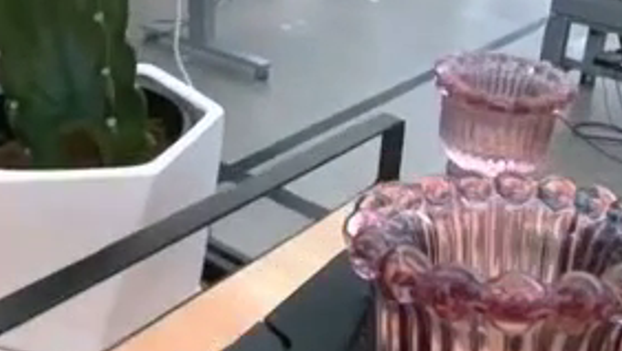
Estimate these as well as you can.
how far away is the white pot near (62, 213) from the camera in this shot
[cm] 34.2
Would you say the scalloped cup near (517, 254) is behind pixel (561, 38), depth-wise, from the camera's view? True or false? false
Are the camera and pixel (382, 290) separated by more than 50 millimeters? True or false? true
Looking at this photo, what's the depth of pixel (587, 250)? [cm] 9.4
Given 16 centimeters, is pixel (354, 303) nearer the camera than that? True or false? true
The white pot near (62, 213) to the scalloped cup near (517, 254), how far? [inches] 11.2
